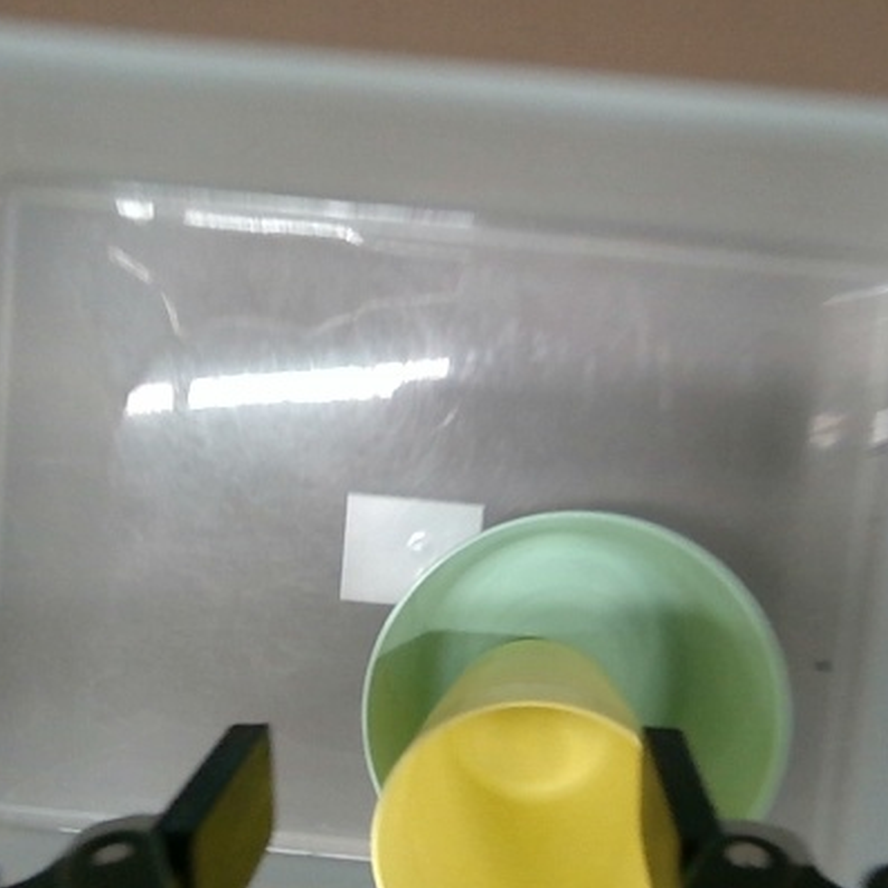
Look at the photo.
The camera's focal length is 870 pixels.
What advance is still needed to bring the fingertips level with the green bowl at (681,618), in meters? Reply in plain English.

Along where the gripper points, the separation between its tips and the green bowl at (681,618) is 0.12 meters.

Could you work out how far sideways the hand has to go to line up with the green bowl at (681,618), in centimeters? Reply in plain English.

The left-right offset of the green bowl at (681,618) with respect to the end effector is 7 centimeters to the right.

